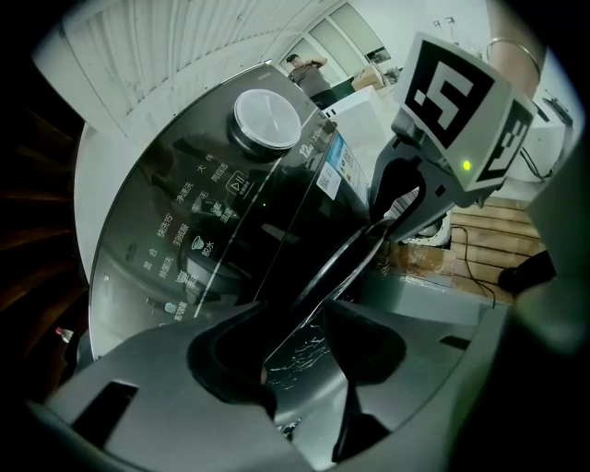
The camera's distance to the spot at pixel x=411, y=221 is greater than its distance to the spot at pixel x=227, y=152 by 2.8 cm.
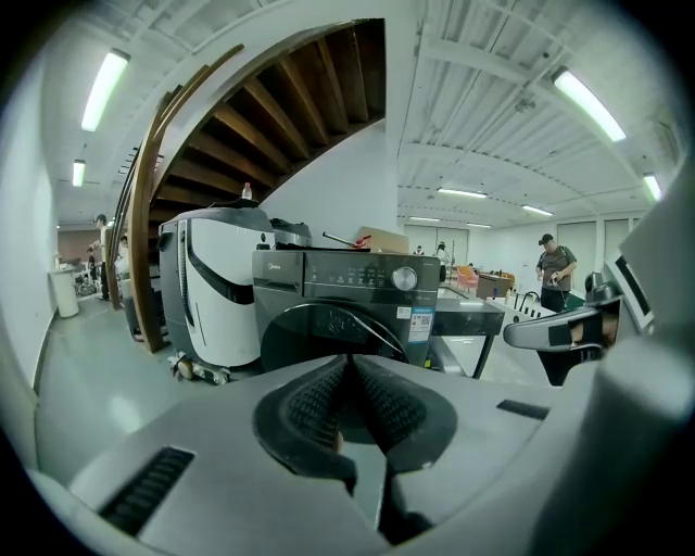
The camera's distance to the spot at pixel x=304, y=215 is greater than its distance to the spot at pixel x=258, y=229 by 111.8 cm.
